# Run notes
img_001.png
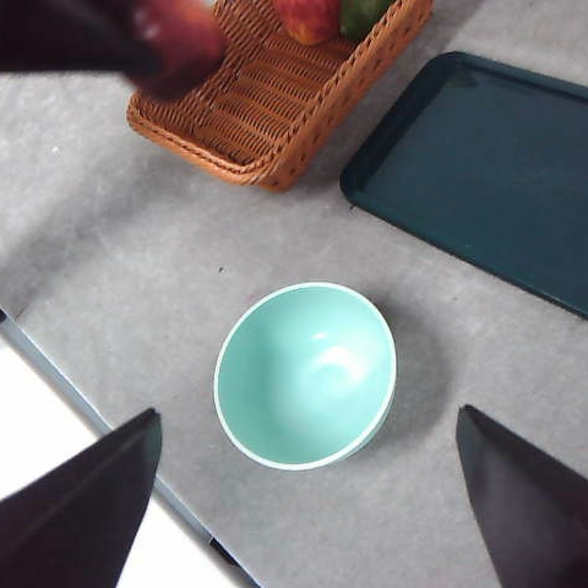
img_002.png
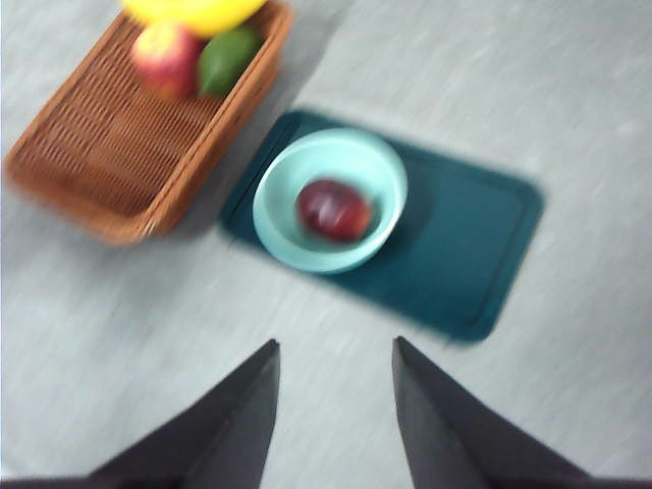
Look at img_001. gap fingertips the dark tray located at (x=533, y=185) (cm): 33.4
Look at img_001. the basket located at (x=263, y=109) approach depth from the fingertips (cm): 44.2
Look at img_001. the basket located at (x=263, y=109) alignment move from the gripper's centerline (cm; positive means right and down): (-4.2, -4.4)
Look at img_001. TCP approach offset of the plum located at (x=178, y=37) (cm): 22.6
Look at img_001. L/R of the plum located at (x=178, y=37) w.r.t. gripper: left
